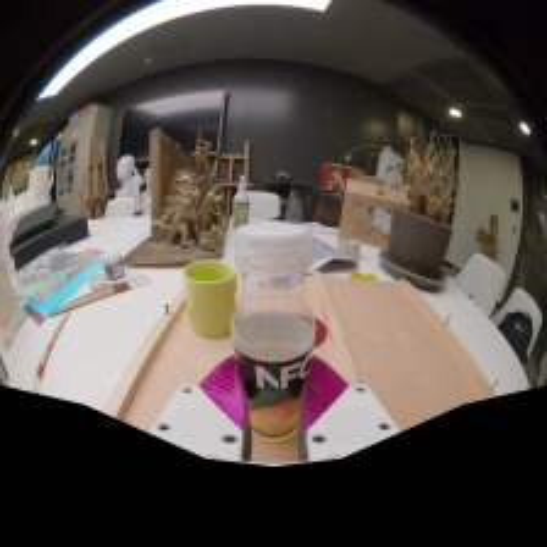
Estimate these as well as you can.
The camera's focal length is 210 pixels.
Query: Suppose a cable pulls the wooden model and the yellow-green cup toward the lens at the same speed. Does the wooden model arrive first?
Result: no
Query: Stitching this image onto the left end of a panorama, would the wooden model sit nearer the stitch line than the far edge?
Result: no
